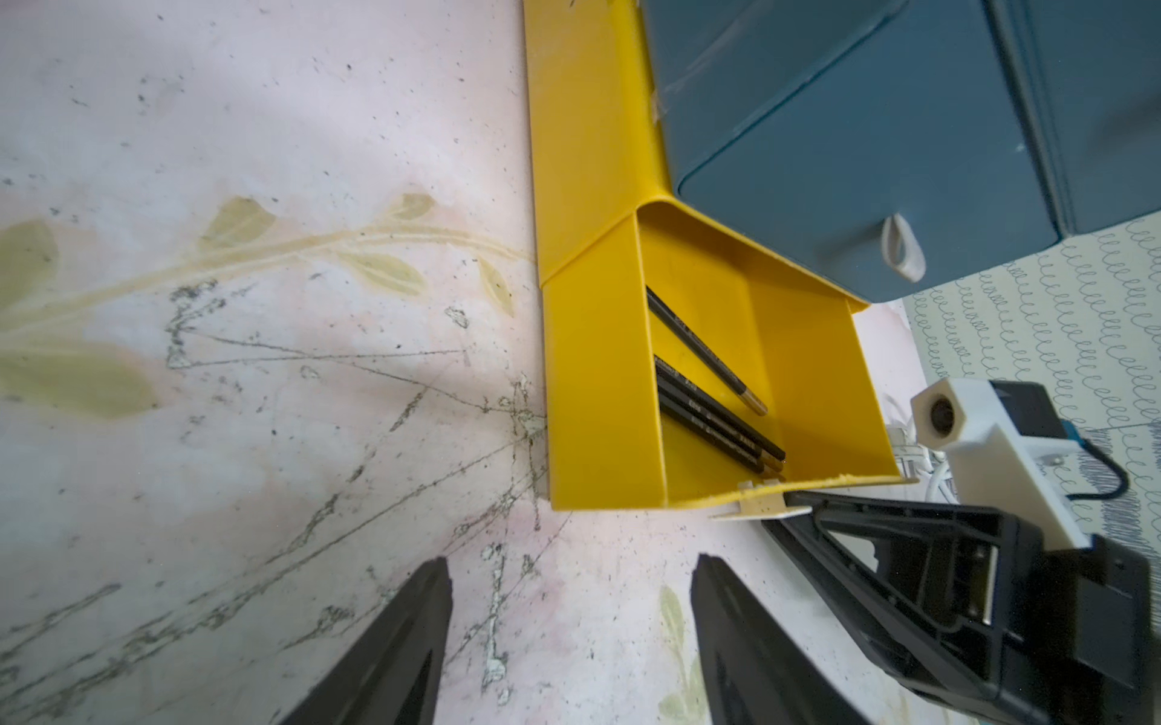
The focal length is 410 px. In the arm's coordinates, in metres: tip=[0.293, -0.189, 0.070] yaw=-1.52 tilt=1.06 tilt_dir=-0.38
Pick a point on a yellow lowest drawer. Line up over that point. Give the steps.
Yellow lowest drawer: pixel (623, 237)
Going straight down, the gripper lands at: (472, 576)
Error right in the picture ≈ 0.015 m
Error up in the picture ≈ 0.097 m
Picture right, in the arm's axes = (cos(yaw), sin(yaw)) = (cos(-1.52), sin(-1.52)) = (0.051, -0.999)
Picture up, in the arm's axes = (-sin(yaw), cos(yaw)) = (0.999, 0.051)
Move = error right × picture right + error up × picture up = 0.015 × (0.051, -0.999) + 0.097 × (0.999, 0.051) = (0.098, -0.010) m
New position = tip + move = (0.293, -0.189) + (0.098, -0.010) = (0.391, -0.199) m
Length of the move = √(0.098² + (-0.010)²) = 0.099 m
Lined up before moving (within 0.02 m)? 0.099 ≥ 0.02, so no
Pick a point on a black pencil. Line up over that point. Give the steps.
Black pencil: pixel (659, 306)
Going straight down, the gripper lands at: (472, 576)
Error right in the picture ≈ 0.088 m
Error up in the picture ≈ 0.123 m
Picture right, in the arm's axes = (cos(yaw), sin(yaw)) = (cos(-1.52), sin(-1.52)) = (0.051, -0.999)
Picture up, in the arm's axes = (-sin(yaw), cos(yaw)) = (0.999, 0.051)
Move = error right × picture right + error up × picture up = 0.088 × (0.051, -0.999) + 0.123 × (0.999, 0.051) = (0.127, -0.082) m
New position = tip + move = (0.293, -0.189) + (0.127, -0.082) = (0.420, -0.271) m
Length of the move = √(0.127² + (-0.082)²) = 0.151 m
Lined up before moving (within 0.02 m)? 0.151 ≥ 0.02, so no
